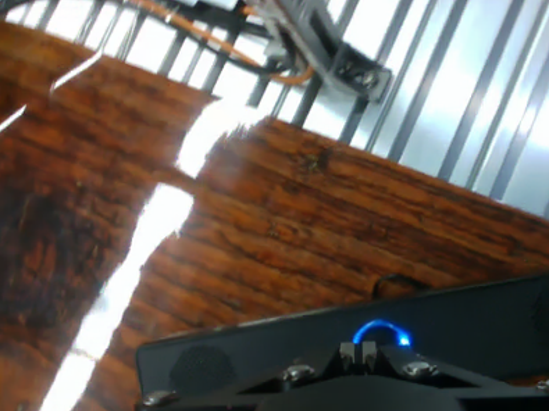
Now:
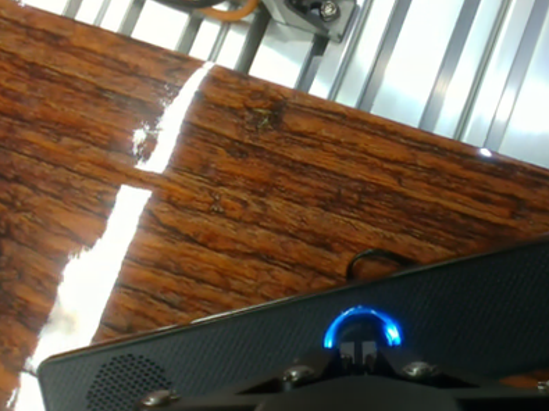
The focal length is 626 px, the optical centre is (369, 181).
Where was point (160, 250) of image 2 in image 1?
[227, 264]
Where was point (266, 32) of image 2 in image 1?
[318, 93]
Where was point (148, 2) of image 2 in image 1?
[226, 64]
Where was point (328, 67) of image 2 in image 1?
[367, 122]
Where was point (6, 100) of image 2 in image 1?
[111, 138]
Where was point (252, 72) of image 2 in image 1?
[305, 125]
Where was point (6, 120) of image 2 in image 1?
[111, 153]
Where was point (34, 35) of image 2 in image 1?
[135, 88]
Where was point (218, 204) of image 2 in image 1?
[274, 230]
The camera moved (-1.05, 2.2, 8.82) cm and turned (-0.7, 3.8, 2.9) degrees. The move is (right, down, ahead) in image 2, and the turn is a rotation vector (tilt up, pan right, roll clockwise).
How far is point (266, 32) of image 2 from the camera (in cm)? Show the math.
In image 1: (318, 93)
Lens distortion: small
Corrected for the turn = (318, 93) rotated by (0.7, -3.8, -2.9) degrees = (271, 88)
Shift in y = 88 - 32 = 56 px
Pixels from centre = 88 - 181 = -93 px
Depth = (focal length · move down - pixels from centre · move ahead) / shift = (626 · 2.2 - (-93) · 8.82) / 56 = (1377.2 - (-820.26)) / 56 = 2197.46 / 56 = 39.2 cm
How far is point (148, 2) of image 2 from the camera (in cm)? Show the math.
In image 1: (226, 64)
Lens distortion: small
Corrected for the turn = (226, 64) rotated by (0.7, -3.8, -2.9) degrees = (175, 62)
Shift in y = 62 - 2 = 60 px
Pixels from centre = 62 - 181 = -119 px
Depth = (focal length · move down - pixels from centre · move ahead) / shift = (626 · 2.2 - (-119) · 8.82) / 60 = (1377.2 - (-1049.58)) / 60 = 2426.78 / 60 = 40.4 cm
